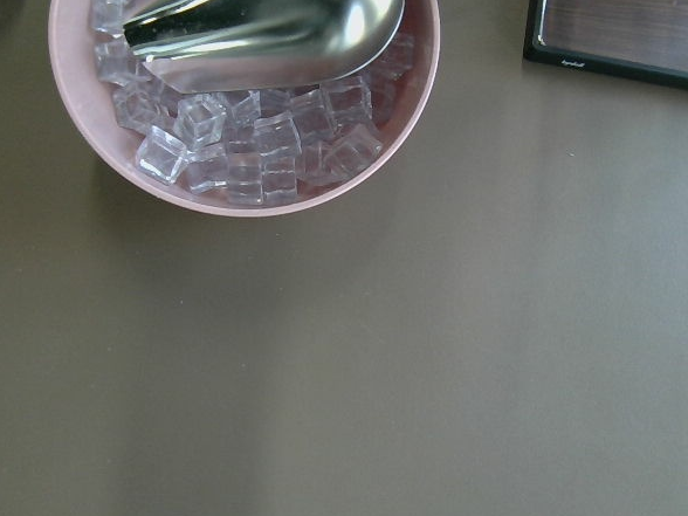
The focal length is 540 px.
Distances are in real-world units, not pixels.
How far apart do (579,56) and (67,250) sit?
372 millimetres

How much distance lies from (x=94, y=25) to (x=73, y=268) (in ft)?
0.499

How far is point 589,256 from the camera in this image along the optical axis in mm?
373

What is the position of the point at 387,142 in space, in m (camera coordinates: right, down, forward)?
(0.023, -0.062, 0.286)

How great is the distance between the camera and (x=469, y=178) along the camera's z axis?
0.374m

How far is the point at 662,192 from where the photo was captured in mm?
379

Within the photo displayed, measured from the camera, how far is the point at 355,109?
309 millimetres

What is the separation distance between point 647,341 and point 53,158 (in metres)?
0.420

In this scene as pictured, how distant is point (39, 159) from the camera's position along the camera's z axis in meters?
0.361

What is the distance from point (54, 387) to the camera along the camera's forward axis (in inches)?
13.69

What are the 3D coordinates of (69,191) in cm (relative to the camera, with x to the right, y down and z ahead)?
(-18.1, -4.4, 36.0)

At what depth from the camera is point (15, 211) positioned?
0.357 meters

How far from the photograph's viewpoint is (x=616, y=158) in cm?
38.0

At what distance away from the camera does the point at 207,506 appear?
13.61 inches

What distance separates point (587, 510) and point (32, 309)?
1.265ft

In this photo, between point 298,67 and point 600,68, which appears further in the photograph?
point 600,68

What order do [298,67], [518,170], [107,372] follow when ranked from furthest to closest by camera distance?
[518,170] > [107,372] > [298,67]

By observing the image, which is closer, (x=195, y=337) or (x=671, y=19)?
(x=195, y=337)

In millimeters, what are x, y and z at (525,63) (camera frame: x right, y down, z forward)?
(131, -139, 384)

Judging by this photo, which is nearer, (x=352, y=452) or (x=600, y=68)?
(x=352, y=452)

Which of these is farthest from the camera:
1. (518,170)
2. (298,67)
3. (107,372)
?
(518,170)

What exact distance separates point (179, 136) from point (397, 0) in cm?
13.9

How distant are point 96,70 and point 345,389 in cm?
24.3
